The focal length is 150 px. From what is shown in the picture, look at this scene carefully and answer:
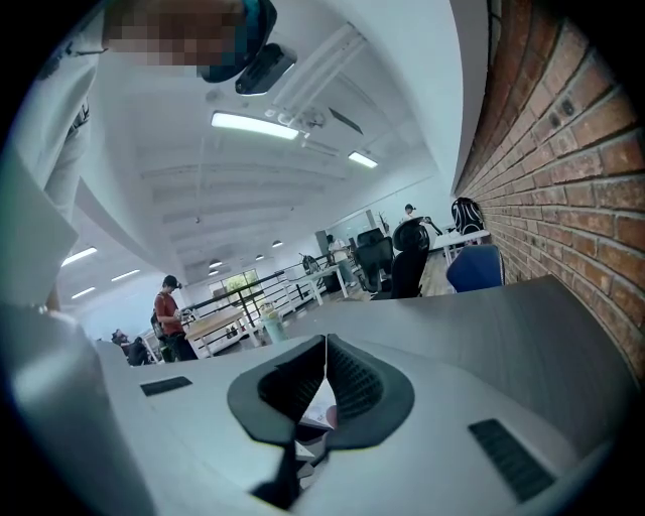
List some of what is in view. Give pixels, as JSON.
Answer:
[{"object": "red shirt", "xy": [169, 313]}]

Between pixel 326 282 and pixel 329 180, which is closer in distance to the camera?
pixel 326 282

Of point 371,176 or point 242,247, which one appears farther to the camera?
point 242,247

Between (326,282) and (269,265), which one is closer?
(326,282)

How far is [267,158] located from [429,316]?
12.717 ft

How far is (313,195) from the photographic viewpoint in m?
5.709

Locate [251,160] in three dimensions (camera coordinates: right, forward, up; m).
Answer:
(-1.599, 2.776, 2.169)

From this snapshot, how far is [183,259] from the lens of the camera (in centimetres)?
466.3

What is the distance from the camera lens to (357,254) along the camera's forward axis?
1976 millimetres

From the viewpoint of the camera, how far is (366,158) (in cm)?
323.1

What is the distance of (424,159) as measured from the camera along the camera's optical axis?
3.411 meters

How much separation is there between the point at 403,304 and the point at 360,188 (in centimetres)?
526.9

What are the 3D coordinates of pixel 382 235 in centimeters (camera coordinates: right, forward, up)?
(73.6, 189.4, 33.1)

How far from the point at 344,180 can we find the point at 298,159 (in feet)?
7.921

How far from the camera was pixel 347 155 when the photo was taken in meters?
2.906

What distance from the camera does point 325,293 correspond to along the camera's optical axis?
444.6 cm

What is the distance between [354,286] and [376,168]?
12.651 ft

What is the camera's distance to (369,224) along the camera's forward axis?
5049 millimetres
